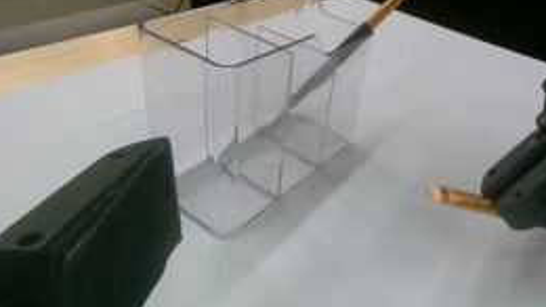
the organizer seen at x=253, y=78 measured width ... 4.9 inches.
